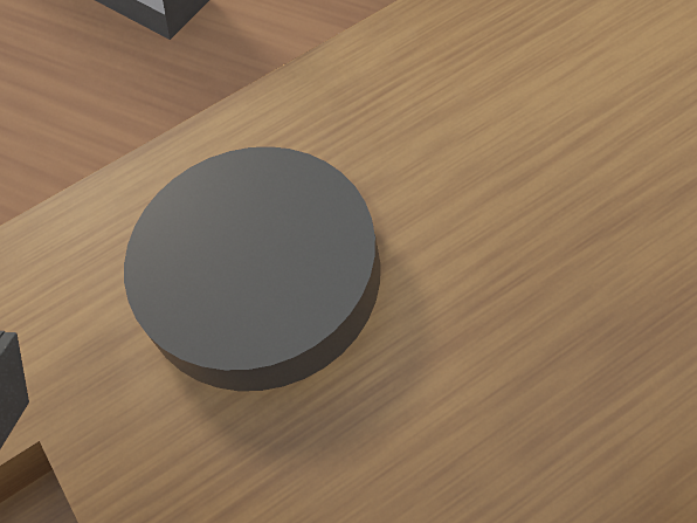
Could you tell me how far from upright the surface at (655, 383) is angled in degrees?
90
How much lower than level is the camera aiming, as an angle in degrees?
61
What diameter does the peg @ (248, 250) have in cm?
4.2
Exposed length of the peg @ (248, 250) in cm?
0.9
